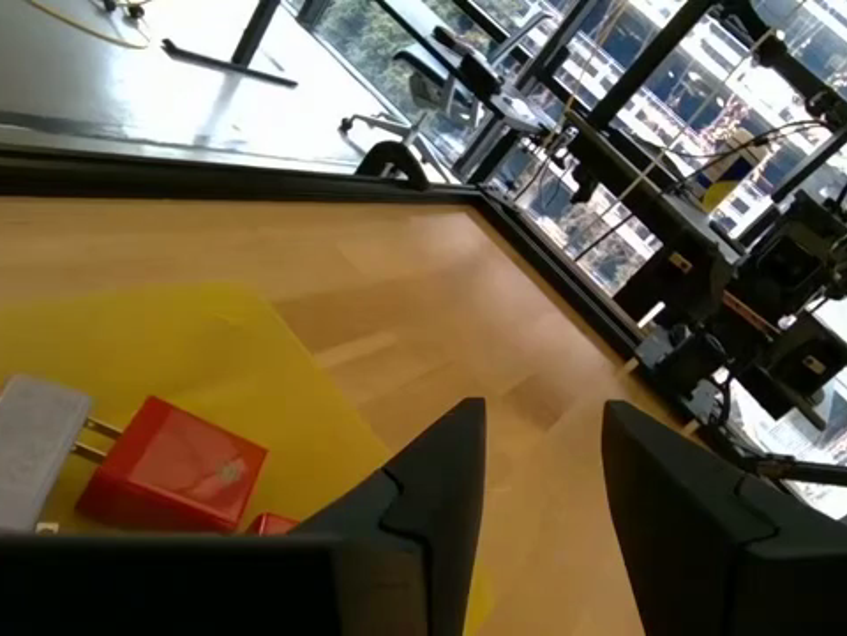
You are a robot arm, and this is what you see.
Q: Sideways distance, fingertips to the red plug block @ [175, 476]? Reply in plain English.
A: From here, 134 millimetres left.
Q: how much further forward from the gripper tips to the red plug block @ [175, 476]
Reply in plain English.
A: I'd say 93 millimetres.
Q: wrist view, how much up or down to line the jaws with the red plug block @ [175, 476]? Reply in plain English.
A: That's 78 millimetres down, gripper frame.
